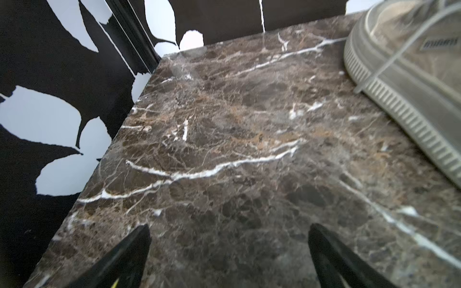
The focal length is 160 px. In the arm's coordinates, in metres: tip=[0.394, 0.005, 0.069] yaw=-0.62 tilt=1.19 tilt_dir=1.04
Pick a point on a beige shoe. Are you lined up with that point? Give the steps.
Beige shoe: at (411, 74)
Spot straight below the gripper: (242, 248)
Offset right in the image: about 0.175 m
Offset up in the image: about 0.116 m
Image right, in the arm's axes = (cos(yaw), sin(yaw)) = (cos(-0.62), sin(-0.62)) = (0.814, -0.581)
Image up, in the arm's axes = (-sin(yaw), cos(yaw)) = (0.581, 0.814)
Move = offset right * image right + offset up * image up = 0.175 * (0.814, -0.581) + 0.116 * (0.581, 0.814) = (0.210, -0.007) m
New position = tip + move = (0.394, 0.005) + (0.210, -0.007) = (0.604, -0.002) m
Length of the move = sqrt(0.210^2 + (-0.007)^2) = 0.210 m
Lined up (within 0.02 m)? 0.210 >= 0.02, so no
